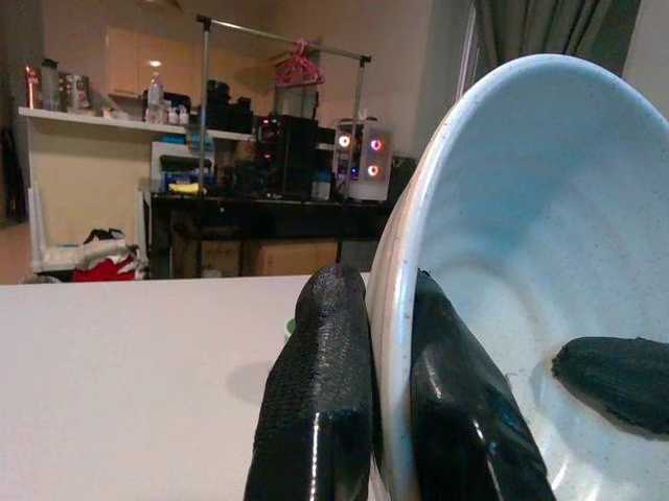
**Tell me the distance between the camera and the surface at (608,197).
[a] 23.7 centimeters [b] 5.0 centimeters [c] 14.1 centimeters [d] 8.4 centimeters**
[c] 14.1 centimeters

**The surface at (104,426) or the surface at (414,228): which one is nearer the camera?
[a] the surface at (104,426) [b] the surface at (414,228)**
[b] the surface at (414,228)

**How far is the surface at (582,395) from where the picture was taken?
[a] 14.8 centimeters [b] 24.4 centimeters [c] 66.1 centimeters [d] 40.2 centimeters**
[a] 14.8 centimeters

**Determine whether the surface at (616,344) is located at a distance greater than 26 centimeters from the camera.
[a] No [b] Yes**
[a] No

